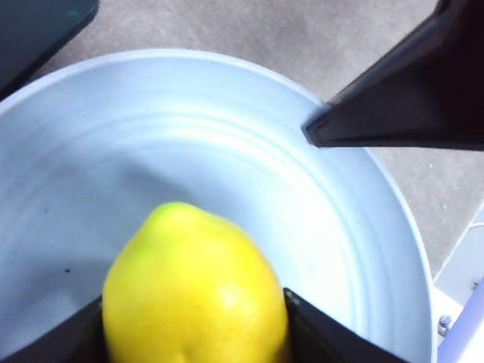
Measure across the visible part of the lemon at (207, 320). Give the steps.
Real size ~ 4.9 cm
Endpoints: (104, 328), (287, 315)
Apparent size = sqrt((287 - 104)**2 + (328 - 315)**2) = 183 px
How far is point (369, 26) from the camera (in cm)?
30.9
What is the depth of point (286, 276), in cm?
22.1
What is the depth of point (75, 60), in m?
0.261
